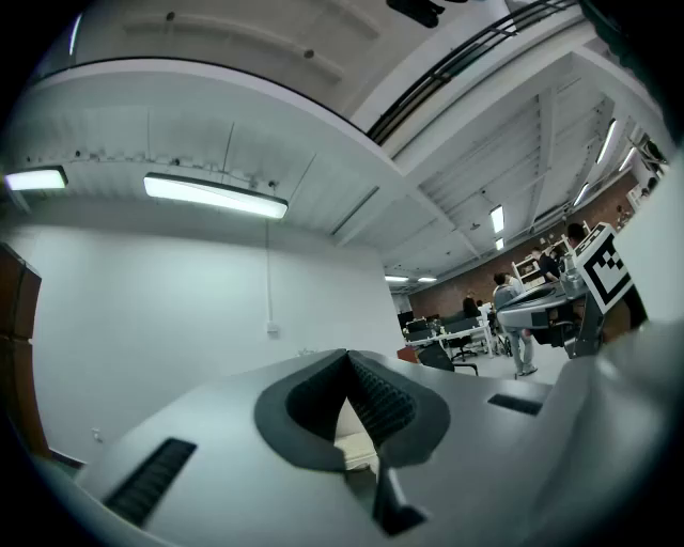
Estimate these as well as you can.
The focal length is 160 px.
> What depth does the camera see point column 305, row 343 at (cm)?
149.0 cm
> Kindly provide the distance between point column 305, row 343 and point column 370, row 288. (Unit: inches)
51.0 in
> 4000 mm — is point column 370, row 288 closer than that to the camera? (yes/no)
Yes
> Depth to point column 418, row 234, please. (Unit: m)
2.964 m
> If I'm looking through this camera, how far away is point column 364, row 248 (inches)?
109.2 in
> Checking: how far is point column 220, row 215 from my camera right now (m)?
1.436 m
